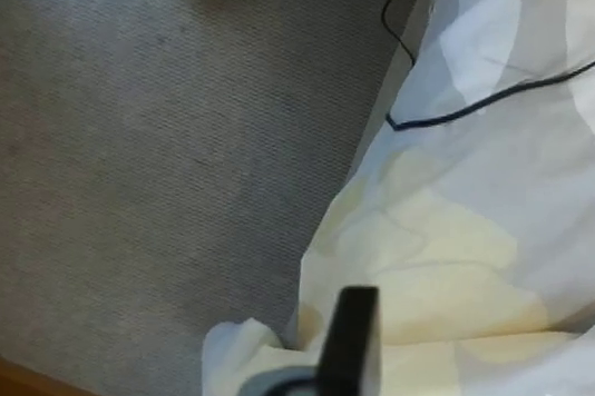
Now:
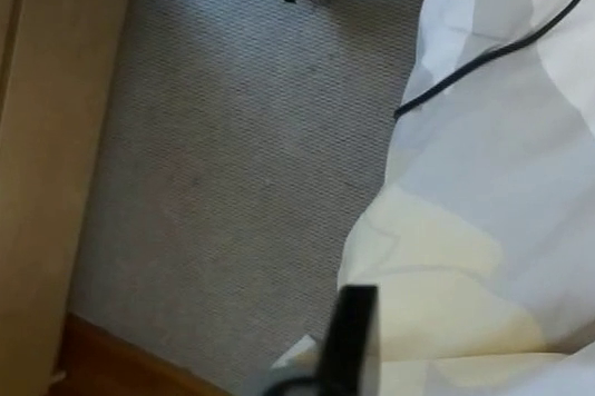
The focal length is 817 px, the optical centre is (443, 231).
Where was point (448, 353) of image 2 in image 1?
[469, 334]
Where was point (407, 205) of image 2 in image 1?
[439, 207]
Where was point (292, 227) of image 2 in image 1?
[131, 202]
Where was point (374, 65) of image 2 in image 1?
[232, 42]
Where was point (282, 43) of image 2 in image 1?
[127, 10]
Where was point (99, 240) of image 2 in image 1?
out of view
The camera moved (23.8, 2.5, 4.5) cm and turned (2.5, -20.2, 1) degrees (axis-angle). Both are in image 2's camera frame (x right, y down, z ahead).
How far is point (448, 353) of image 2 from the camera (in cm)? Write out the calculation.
Same point in image 1: (469, 334)
Lens distortion: small
Without the rotation = (469, 334) rotated by (-2.5, 20.2, -1) degrees = (777, 377)
Shift in x = 777 - 448 = 329 px
Pixels from centre = 777 - 443 = 334 px
Depth = (focal length * move right - pixels from centre * move ahead) / shift = (817 * 23.8 - 334 * 4.5) / 329 = (19444.6 - 1503) / 329 = 17941.6 / 329 = 54.5 cm
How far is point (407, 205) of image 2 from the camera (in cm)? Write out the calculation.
Same point in image 1: (439, 207)
Lens distortion: small
Without the rotation = (439, 207) rotated by (-2.5, 20.2, -1) degrees = (739, 240)
Shift in x = 739 - 407 = 332 px
Pixels from centre = 739 - 443 = 296 px
Depth = (focal length * move right - pixels from centre * move ahead) / shift = (817 * 23.8 - 296 * 4.5) / 332 = (19444.6 - 1332) / 332 = 18112.6 / 332 = 54.6 cm
